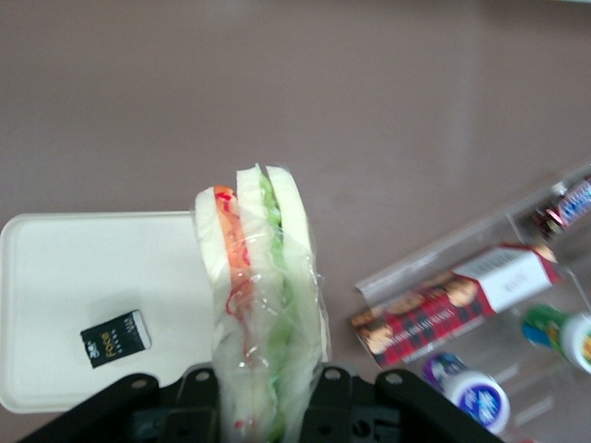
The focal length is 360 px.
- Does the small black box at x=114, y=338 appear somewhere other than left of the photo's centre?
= no
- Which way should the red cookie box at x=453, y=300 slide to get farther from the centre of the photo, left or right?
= right
